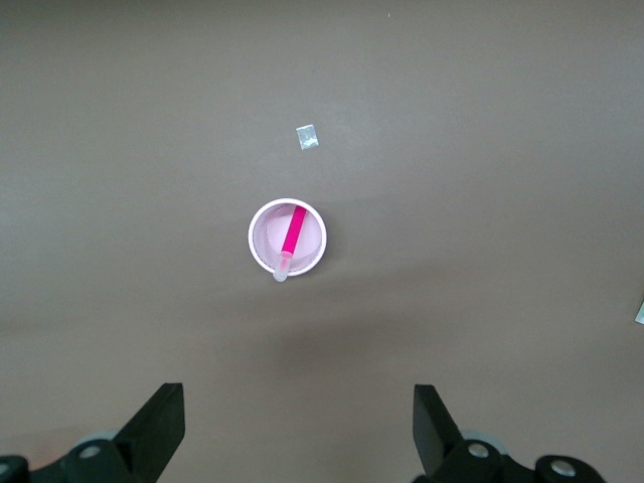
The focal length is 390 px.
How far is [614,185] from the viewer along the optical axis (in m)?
0.54

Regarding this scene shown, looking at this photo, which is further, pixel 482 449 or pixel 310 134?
pixel 310 134

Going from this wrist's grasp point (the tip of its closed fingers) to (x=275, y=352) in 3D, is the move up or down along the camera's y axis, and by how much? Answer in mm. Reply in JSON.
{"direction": "down", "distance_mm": 93}

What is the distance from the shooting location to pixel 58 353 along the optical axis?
1.854ft

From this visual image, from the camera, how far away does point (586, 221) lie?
1.778ft

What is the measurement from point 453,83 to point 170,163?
1.302ft

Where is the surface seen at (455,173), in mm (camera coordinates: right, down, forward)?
(179, -99, 534)

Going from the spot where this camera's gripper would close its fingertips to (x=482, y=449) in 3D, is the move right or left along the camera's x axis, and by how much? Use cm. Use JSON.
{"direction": "right", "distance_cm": 5.2}

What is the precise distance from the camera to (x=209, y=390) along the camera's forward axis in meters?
0.57

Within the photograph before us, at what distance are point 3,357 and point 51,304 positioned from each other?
0.363ft

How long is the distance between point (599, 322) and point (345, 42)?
53.2 cm

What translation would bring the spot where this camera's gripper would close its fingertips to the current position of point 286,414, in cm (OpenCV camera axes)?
(-4.7, 18.8, 41.3)

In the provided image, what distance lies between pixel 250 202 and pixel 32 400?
441 millimetres

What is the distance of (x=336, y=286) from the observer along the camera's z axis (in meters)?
0.55

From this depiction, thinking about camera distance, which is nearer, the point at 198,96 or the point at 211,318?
the point at 198,96

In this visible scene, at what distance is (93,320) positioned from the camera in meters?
0.56

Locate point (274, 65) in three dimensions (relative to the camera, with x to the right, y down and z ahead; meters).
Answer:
(-0.068, -0.239, 0.515)

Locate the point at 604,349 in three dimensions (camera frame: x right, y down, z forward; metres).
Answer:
(0.408, 0.152, 0.565)

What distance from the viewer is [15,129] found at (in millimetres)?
525

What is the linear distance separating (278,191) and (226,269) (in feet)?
0.43

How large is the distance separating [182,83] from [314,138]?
0.19 meters

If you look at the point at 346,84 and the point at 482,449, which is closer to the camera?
the point at 482,449

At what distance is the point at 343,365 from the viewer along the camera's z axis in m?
0.57

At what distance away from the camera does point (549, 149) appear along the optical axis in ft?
1.74

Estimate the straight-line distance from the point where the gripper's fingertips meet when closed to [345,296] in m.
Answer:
0.39
